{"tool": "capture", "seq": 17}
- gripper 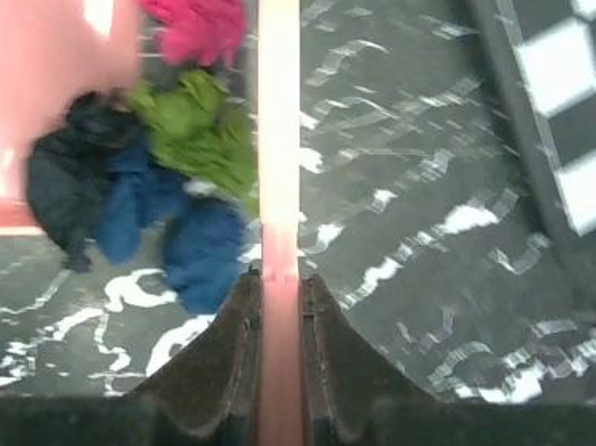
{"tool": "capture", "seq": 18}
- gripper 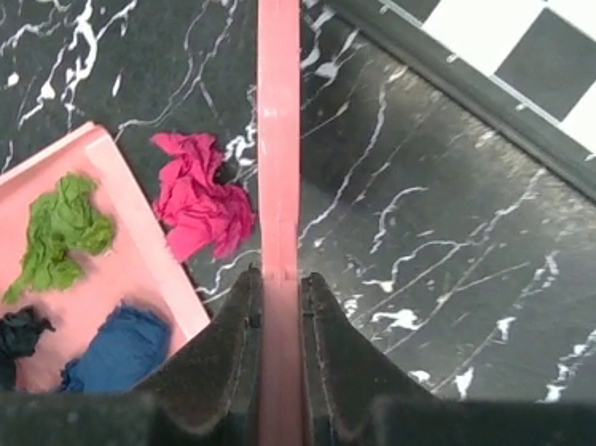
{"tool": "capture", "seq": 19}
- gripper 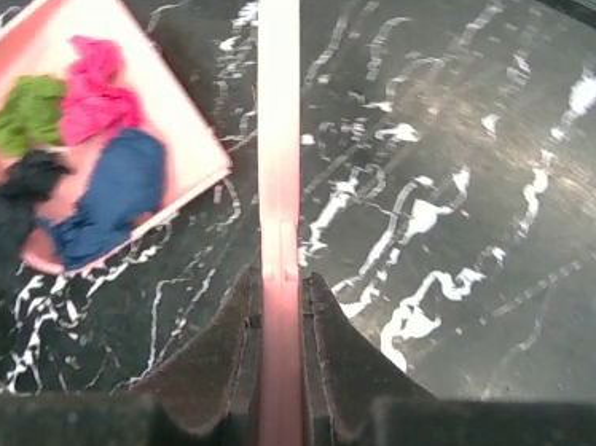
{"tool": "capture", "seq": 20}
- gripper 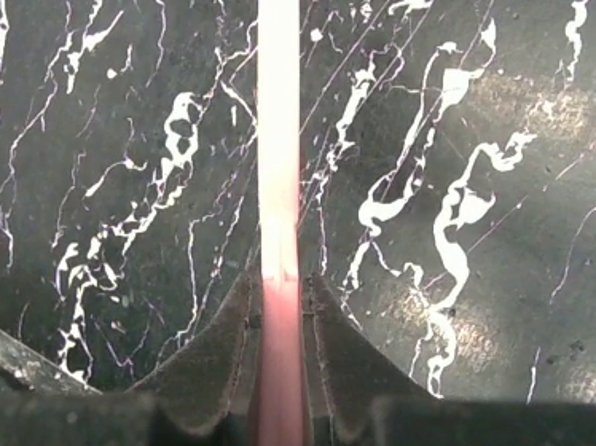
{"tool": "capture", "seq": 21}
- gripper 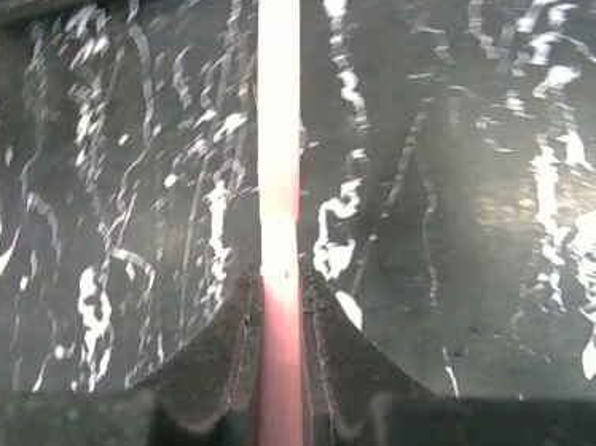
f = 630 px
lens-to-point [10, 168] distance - 45 cm
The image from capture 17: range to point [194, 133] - 28 cm
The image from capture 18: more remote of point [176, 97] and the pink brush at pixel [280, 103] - point [176, 97]
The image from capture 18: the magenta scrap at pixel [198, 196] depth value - 29 cm
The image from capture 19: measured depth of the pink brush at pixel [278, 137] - 14 cm
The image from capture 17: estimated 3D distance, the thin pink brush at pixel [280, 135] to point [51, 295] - 21 cm
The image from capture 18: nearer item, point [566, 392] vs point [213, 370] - point [213, 370]
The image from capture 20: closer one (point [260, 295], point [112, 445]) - point [112, 445]
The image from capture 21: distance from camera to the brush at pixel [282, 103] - 14 cm
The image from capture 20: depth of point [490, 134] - 31 cm
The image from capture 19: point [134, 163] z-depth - 33 cm
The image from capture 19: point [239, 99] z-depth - 37 cm
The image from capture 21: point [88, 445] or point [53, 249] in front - point [88, 445]
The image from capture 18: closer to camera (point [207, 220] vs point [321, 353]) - point [321, 353]
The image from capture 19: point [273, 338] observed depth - 10 cm
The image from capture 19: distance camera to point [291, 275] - 13 cm
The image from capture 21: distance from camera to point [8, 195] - 45 cm
